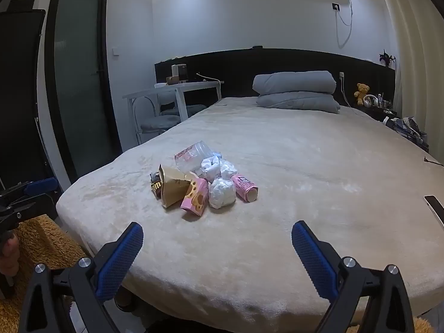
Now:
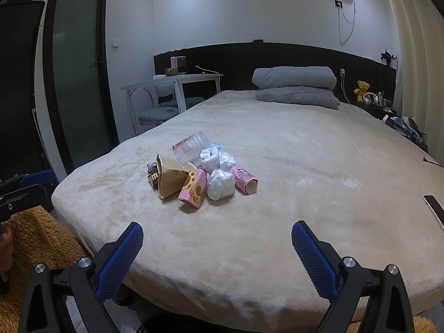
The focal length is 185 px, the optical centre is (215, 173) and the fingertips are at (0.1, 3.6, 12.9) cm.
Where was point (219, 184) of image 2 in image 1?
[220, 192]
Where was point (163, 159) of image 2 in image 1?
[165, 169]
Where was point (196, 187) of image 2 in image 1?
[198, 196]
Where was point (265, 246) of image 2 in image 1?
[264, 251]
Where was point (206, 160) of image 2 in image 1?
[207, 169]
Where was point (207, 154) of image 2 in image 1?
[208, 163]
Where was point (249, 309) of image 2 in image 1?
[250, 313]
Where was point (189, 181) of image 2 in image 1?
[191, 190]
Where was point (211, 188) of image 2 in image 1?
[213, 197]
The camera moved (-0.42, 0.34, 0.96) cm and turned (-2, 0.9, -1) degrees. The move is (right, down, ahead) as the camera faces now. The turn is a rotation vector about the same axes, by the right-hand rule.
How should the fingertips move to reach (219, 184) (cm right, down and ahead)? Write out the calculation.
Match in image 1: (220, 192)
Lens distortion: small
With the camera's turn undone = (220, 192) rotated by (2, -0.9, 1) degrees = (217, 186)
Parallax in x = 217 - 219 = -2 px, too small to triangulate
Depth ≈ 30.4 cm
Right of the camera ≈ 0.5 cm
Down from the camera ≈ 1.8 cm
From the fingertips = (right, down, depth) - fingertips = (0.5, 1.8, 30.4) - (0.1, 3.6, 12.9) = (0.4, -1.8, 17.5) cm
If I closed now, would that point be between the fingertips? no
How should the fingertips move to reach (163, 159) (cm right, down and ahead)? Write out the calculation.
Match in image 1: (165, 169)
Lens distortion: small
With the camera's turn undone = (165, 169) rotated by (2, -0.9, 1) degrees = (162, 162)
Parallax in y = 162 - 159 = 3 px, too small to triangulate
Depth ≈ 31.8 cm
Right of the camera ≈ -9.3 cm
Down from the camera ≈ -2.5 cm
From the fingertips = (right, down, depth) - fingertips = (-9.3, -2.5, 31.8) - (0.1, 3.6, 12.9) = (-9.4, -6.1, 18.9) cm
If I closed now, would that point be between the fingertips? no
